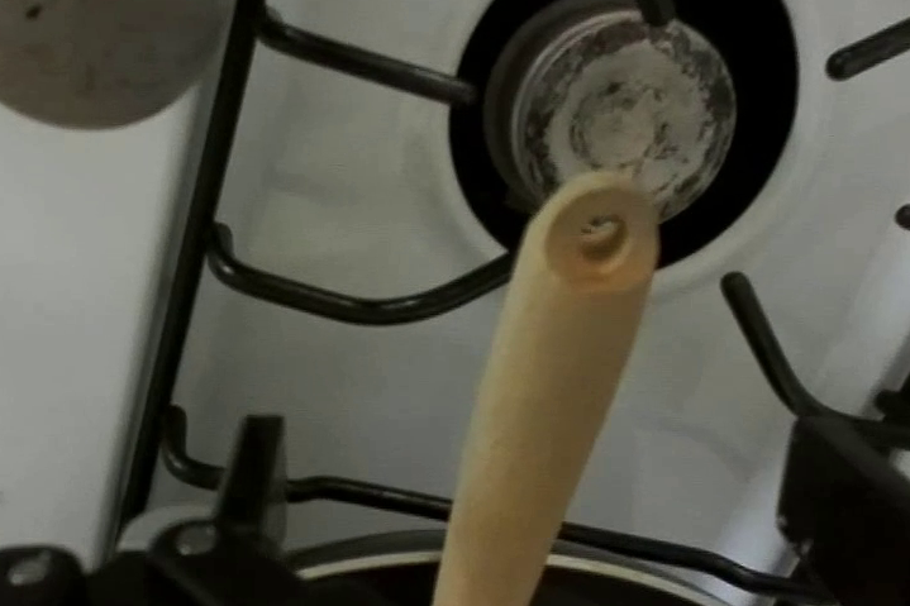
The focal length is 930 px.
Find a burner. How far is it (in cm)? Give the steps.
Location: (615, 94)
Endpoints: (457, 71), (796, 107)
Size in the image = √((796 − 457)² + (107 − 71)²) = 341 px
True size ≈ 9.8 cm
Distance = focal length × true size ÷ size in the image = 930 × 9.8 ÷ 341 = 26.7 cm
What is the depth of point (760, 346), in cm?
24.5
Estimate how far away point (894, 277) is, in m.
0.285
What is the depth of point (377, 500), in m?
0.268
